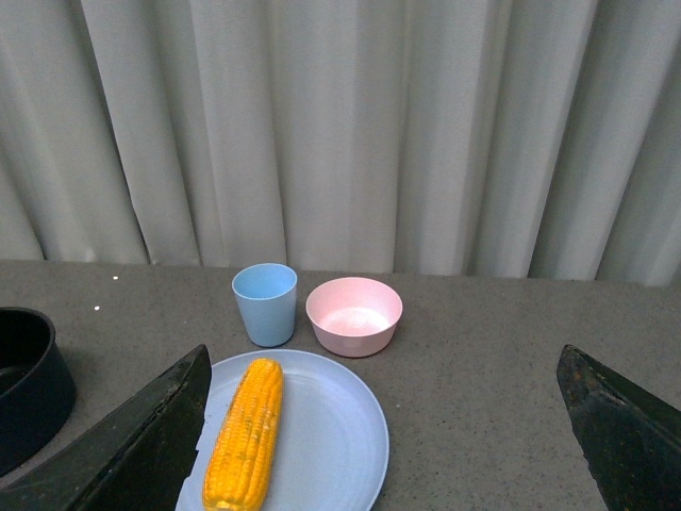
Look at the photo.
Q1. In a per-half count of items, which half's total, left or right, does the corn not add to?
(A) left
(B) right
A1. B

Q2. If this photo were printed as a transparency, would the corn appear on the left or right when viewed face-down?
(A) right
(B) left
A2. A

